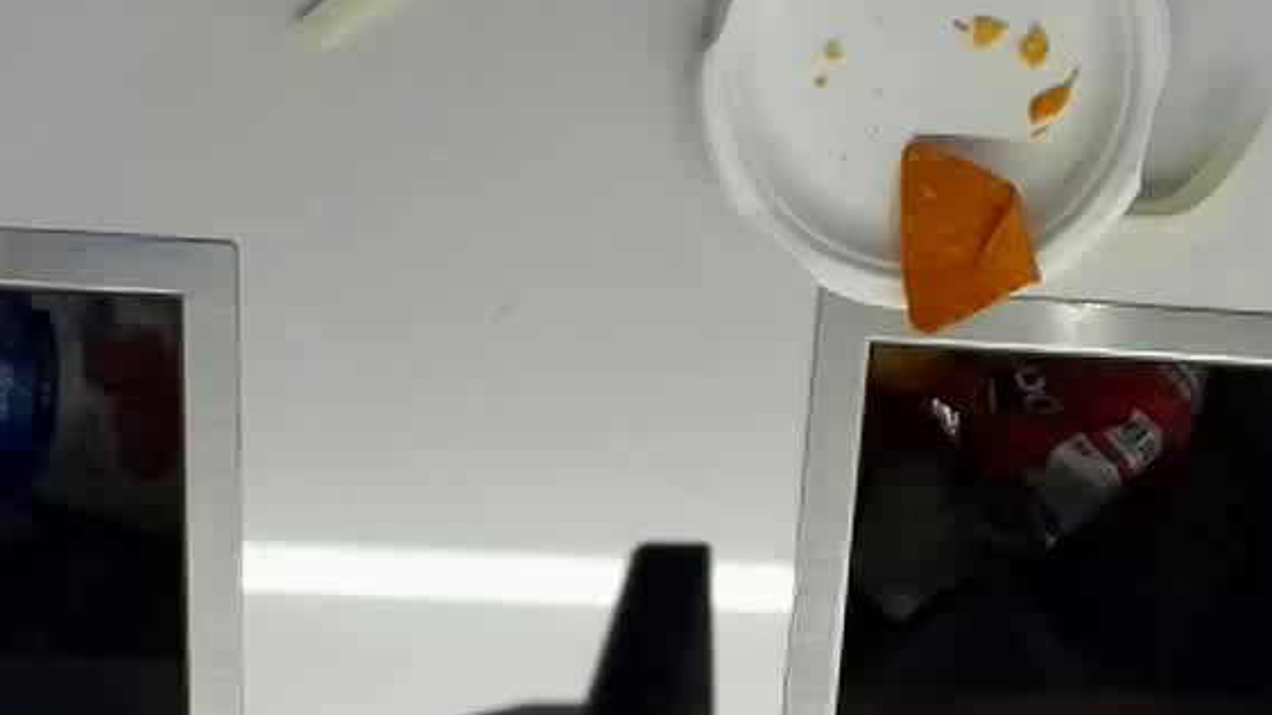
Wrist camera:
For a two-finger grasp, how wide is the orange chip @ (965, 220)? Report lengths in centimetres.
4.0 cm
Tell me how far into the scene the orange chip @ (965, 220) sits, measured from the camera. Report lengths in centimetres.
52.7 cm
